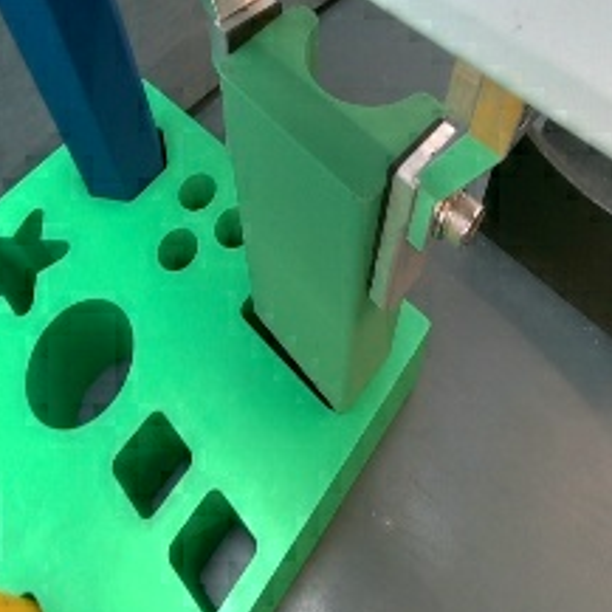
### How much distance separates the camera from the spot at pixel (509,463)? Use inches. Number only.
9.1

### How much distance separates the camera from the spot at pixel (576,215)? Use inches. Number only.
9.3

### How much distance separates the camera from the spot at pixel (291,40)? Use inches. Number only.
5.3

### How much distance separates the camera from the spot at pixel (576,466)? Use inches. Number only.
9.1

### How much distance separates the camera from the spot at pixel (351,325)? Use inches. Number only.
5.7

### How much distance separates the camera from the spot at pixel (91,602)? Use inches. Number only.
6.5

